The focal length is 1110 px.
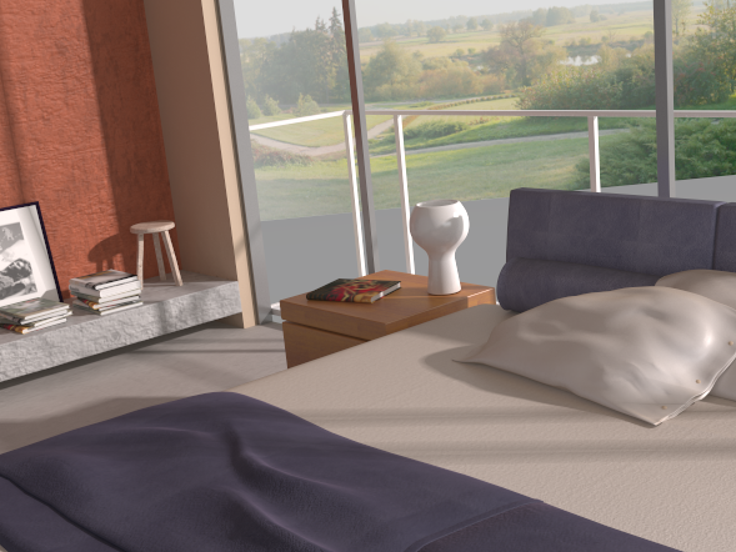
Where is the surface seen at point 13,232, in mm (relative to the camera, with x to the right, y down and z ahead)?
(-1836, -221, 5766)

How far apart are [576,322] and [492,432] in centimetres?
50

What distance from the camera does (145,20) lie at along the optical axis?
6171 millimetres

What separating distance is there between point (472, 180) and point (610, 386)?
20383 millimetres

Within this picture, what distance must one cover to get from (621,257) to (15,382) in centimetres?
328

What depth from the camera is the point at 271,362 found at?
5.45 meters

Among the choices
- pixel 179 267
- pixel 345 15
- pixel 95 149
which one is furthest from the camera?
pixel 179 267

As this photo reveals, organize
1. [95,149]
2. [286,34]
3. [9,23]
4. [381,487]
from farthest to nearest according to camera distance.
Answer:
[286,34] > [95,149] > [9,23] > [381,487]

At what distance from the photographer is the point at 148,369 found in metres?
5.54

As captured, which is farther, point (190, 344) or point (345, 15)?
point (190, 344)

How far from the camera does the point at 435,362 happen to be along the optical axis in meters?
3.36

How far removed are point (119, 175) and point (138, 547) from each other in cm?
416

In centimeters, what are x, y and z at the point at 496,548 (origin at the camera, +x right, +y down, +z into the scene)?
(25, 53, 211)

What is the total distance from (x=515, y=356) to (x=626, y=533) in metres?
1.01

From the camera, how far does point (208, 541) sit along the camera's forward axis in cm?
225

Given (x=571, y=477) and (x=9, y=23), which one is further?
(x=9, y=23)

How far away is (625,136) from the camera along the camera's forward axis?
22909 millimetres

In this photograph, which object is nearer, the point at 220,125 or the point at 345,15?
the point at 345,15

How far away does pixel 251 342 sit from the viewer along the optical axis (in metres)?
5.83

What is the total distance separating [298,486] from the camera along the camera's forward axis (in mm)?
2412

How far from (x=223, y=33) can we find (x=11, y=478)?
354cm

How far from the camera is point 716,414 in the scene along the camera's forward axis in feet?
8.98

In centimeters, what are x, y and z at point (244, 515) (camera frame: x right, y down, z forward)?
(-26, 50, 229)
